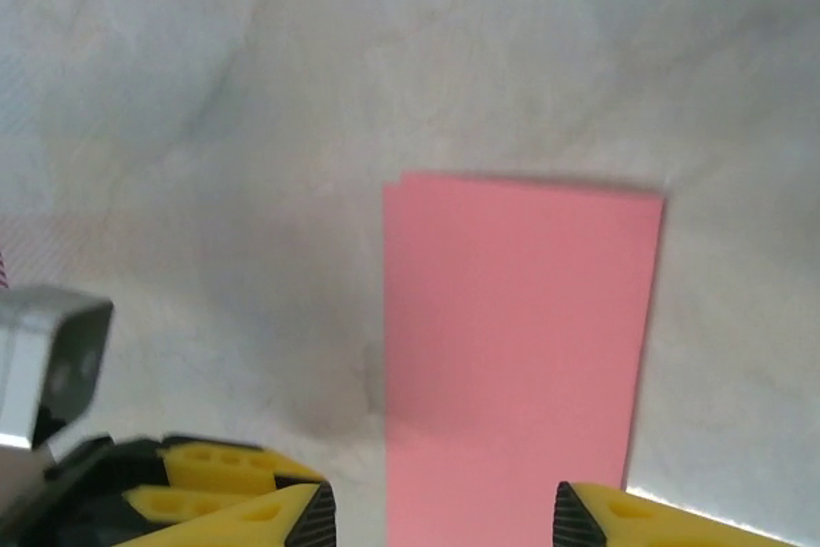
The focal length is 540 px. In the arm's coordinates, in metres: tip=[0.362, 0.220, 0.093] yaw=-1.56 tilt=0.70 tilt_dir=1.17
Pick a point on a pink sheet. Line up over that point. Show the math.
Pink sheet: pixel (518, 283)
Where the gripper would land: (620, 379)
Gap right in the image ~ -0.034 m
Gap up in the image ~ 0.025 m
Image right, in the arm's axes = (cos(yaw), sin(yaw)) = (cos(-1.56), sin(-1.56)) = (0.011, -1.000)
Image up, in the arm's axes = (-sin(yaw), cos(yaw)) = (1.000, 0.011)
Move = gap right * image right + gap up * image up = -0.034 * (0.011, -1.000) + 0.025 * (1.000, 0.011) = (0.025, 0.034) m
Goal = tip + move = (0.362, 0.220) + (0.025, 0.034) = (0.387, 0.254) m
Length of the move = sqrt(0.025**2 + 0.034**2) = 0.042 m
Lined up already (within 0.02 m)? 0.042 >= 0.02, so no
